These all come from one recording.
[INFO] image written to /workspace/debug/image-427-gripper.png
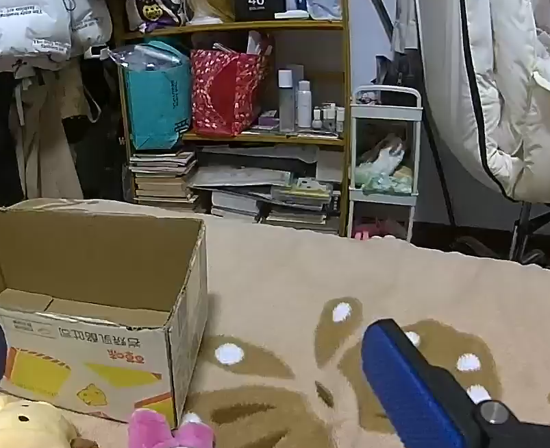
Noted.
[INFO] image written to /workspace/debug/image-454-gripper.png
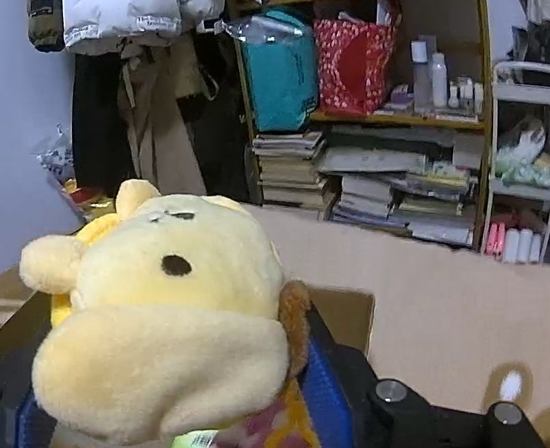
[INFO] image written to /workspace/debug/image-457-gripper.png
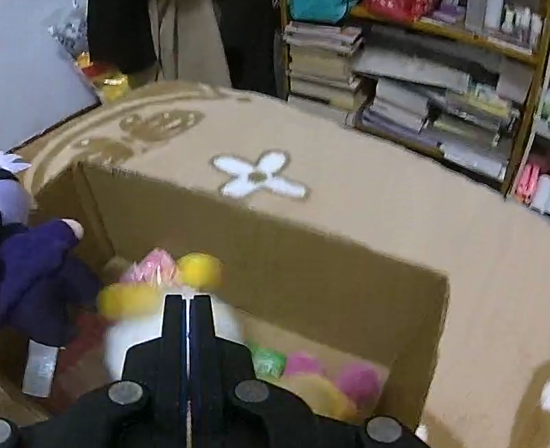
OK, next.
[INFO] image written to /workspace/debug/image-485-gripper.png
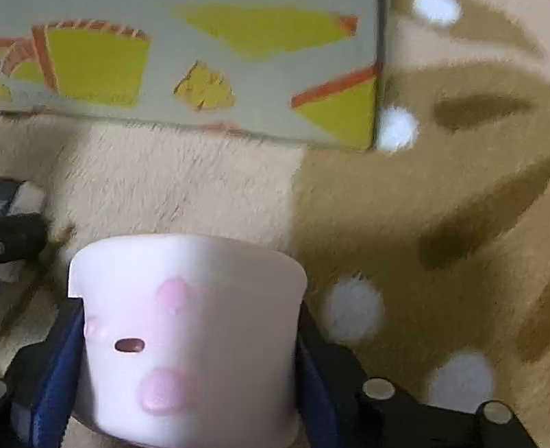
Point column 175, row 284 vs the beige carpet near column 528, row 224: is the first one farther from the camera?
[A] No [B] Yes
A
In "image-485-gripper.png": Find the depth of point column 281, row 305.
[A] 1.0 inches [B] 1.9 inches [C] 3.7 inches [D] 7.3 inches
C
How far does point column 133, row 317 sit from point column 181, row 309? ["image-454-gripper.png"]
0.4 inches
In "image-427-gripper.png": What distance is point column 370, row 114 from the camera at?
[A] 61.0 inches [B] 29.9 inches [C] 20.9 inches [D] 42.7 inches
D
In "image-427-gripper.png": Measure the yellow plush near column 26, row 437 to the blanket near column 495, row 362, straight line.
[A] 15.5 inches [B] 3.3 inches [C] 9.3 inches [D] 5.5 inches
A
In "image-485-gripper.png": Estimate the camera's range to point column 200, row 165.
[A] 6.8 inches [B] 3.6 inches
A
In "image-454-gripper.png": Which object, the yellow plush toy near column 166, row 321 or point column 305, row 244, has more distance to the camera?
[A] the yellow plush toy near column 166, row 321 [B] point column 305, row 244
B
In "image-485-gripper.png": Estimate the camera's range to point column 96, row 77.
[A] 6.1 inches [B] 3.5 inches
A
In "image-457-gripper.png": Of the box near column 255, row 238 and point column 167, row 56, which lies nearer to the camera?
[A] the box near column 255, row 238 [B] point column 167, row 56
A
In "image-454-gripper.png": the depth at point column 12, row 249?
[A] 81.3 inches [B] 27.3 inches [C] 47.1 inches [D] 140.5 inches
C
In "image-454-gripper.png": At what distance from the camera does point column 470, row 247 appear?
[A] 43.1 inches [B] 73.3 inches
A
